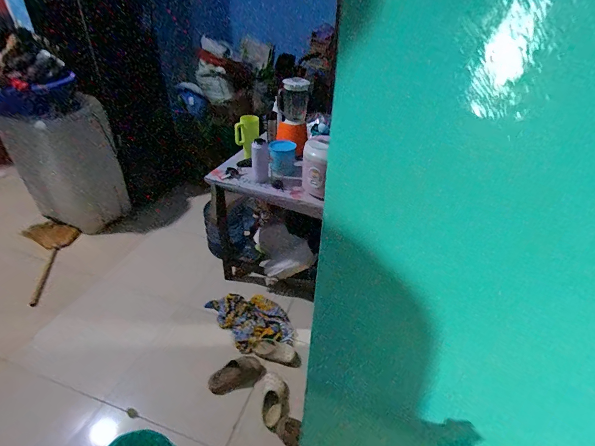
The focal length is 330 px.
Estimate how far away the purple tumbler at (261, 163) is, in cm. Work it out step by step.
Edge pixels: (260, 137), (261, 183)
True size ≈ 24.2 cm
Size in the image = √((261 - 260)² + (183 - 137)²) = 46 px
Depth = focal length · true size / size in the image = 330 · 24.2 / 46 = 173.6 cm
